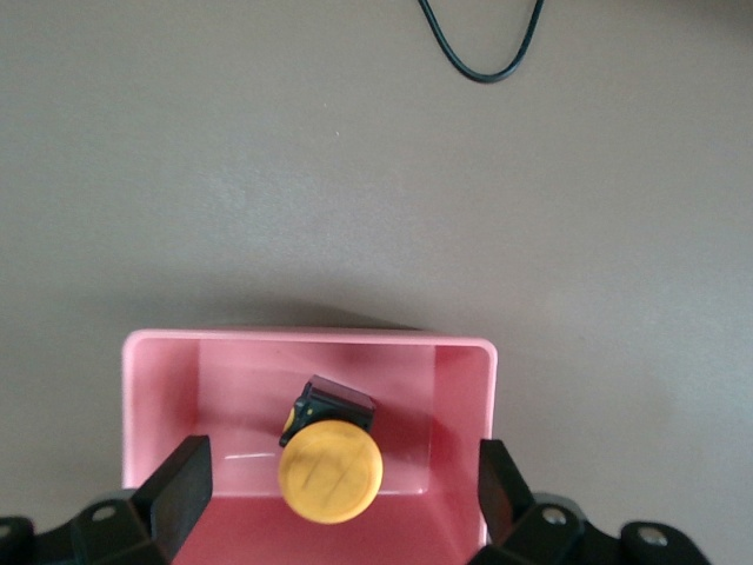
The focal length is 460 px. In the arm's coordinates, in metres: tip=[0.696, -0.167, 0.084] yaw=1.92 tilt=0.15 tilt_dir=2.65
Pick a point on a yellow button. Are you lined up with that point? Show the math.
Yellow button: at (331, 464)
Where the gripper would land: (348, 444)
Gap right in the image ≈ -0.007 m
Gap up in the image ≈ -0.007 m
Image right, in the arm's axes = (cos(yaw), sin(yaw)) = (cos(1.92), sin(1.92)) = (-0.342, 0.940)
Image up, in the arm's axes = (-sin(yaw), cos(yaw)) = (-0.940, -0.342)
Move = gap right · image right + gap up · image up = -0.007 · (-0.342, 0.940) + (-0.007) · (-0.940, -0.342) = (0.009, -0.004) m
Target = tip + move = (0.696, -0.167) + (0.009, -0.004) = (0.705, -0.171) m
Length of the move = √(0.009² + (-0.004)²) = 0.010 m
Lined up (within 0.02 m)? 0.010 < 0.02, so yes
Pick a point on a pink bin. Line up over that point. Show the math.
Pink bin: at (228, 385)
Where the gripper would land: (348, 444)
Gap right in the image ≈ -0.060 m
Gap up in the image ≈ 0.006 m
Image right, in the arm's axes = (cos(yaw), sin(yaw)) = (cos(1.92), sin(1.92)) = (-0.342, 0.940)
Image up, in the arm's axes = (-sin(yaw), cos(yaw)) = (-0.940, -0.342)
Move = gap right · image right + gap up · image up = -0.060 · (-0.342, 0.940) + 0.006 · (-0.940, -0.342) = (0.015, -0.058) m
Target = tip + move = (0.696, -0.167) + (0.015, -0.058) = (0.711, -0.225) m
Length of the move = √(0.015² + (-0.058)²) = 0.060 m
Lined up to begin with (within 0.02 m)? 0.060 ≥ 0.02, so no
